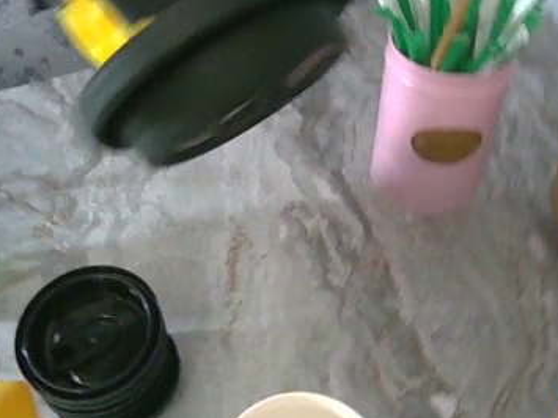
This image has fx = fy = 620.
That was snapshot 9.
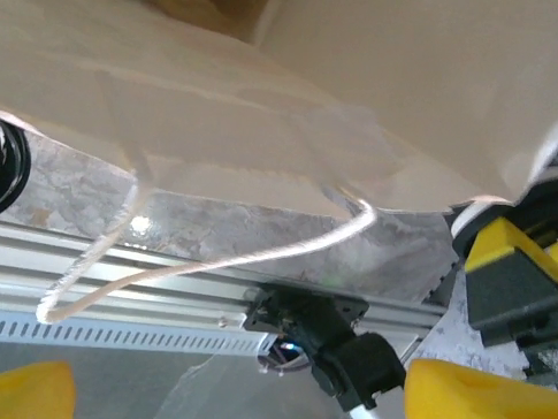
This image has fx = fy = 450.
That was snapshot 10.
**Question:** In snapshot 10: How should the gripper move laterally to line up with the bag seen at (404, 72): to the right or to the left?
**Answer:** Right.

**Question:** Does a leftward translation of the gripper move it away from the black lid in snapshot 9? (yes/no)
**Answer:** No.

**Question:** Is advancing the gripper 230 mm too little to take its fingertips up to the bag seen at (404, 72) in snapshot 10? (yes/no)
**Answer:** No.

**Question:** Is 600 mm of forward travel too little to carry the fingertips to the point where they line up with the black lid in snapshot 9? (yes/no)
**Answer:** No.

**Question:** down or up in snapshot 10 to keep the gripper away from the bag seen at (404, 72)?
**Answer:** Down.

